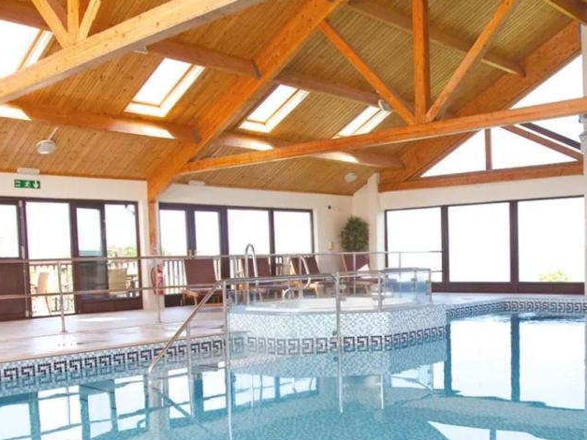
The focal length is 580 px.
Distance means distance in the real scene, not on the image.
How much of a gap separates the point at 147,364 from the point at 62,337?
3.81 feet

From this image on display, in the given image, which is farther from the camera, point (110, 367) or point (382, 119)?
point (382, 119)

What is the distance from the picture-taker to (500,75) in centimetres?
1098

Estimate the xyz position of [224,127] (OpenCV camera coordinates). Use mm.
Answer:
(-1034, -1399, 8956)

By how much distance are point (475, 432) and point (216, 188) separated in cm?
808

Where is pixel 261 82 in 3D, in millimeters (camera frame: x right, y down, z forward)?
(-432, -1921, 8212)

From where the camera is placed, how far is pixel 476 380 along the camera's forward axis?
508 cm

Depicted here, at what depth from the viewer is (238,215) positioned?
11.6 m

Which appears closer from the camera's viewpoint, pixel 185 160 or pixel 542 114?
pixel 542 114

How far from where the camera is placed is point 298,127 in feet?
34.2

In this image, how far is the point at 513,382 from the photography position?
4922mm

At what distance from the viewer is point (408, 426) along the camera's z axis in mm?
3952

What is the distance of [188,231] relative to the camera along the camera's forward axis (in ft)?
35.5

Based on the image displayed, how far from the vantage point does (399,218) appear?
13.0 m

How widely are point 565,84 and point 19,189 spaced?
9.33m

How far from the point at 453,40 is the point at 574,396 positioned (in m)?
6.36

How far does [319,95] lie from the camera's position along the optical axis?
31.9ft

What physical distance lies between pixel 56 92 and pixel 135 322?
3110 mm

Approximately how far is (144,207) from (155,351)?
4.35 m

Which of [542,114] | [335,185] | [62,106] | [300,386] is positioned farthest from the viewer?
[335,185]

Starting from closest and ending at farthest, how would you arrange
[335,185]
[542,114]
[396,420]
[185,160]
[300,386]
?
1. [396,420]
2. [300,386]
3. [542,114]
4. [185,160]
5. [335,185]

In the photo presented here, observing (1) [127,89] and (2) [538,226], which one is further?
(2) [538,226]

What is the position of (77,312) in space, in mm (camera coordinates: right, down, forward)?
(-3288, 1417, 9259)
